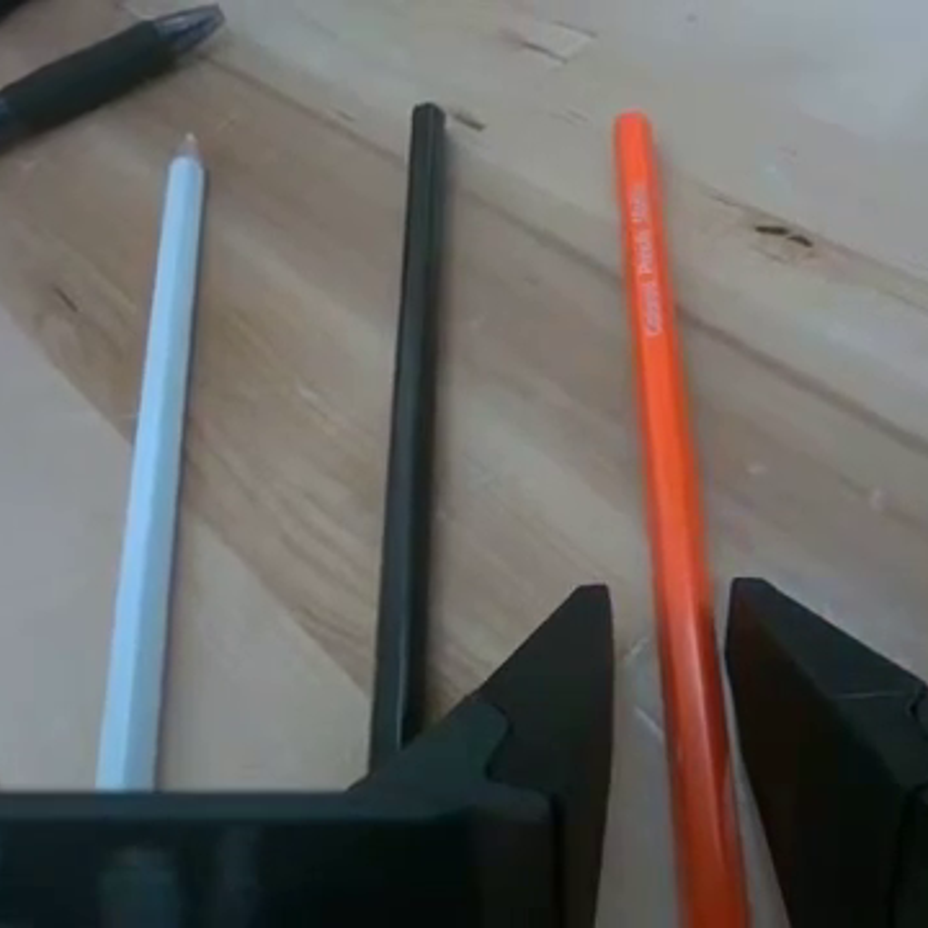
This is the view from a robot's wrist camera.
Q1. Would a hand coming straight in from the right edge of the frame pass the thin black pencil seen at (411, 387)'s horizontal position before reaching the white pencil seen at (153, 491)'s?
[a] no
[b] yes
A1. b

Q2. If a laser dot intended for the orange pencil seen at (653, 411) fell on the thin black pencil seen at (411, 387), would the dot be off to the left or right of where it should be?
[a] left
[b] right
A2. a

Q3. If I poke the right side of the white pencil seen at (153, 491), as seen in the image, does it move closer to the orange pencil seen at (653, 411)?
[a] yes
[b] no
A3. b

